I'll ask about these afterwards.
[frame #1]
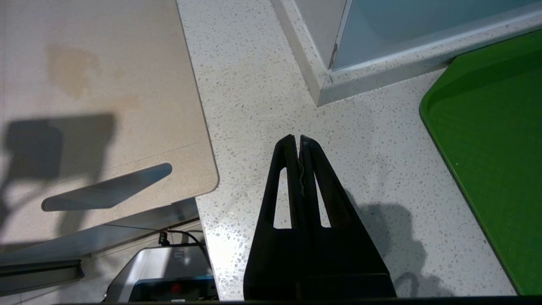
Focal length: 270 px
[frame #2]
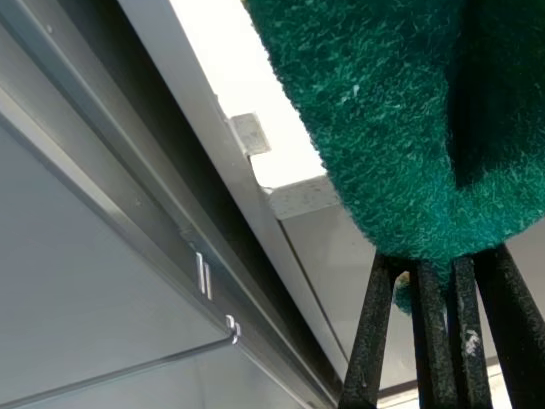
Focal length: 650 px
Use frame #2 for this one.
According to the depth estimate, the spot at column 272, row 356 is 51.0cm from the camera.
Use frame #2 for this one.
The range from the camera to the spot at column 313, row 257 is 50.7cm.
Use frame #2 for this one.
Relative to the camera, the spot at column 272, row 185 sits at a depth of 38.6cm.
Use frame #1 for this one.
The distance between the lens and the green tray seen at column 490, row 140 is 32.3cm.
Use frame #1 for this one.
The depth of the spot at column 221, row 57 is 38.4cm.
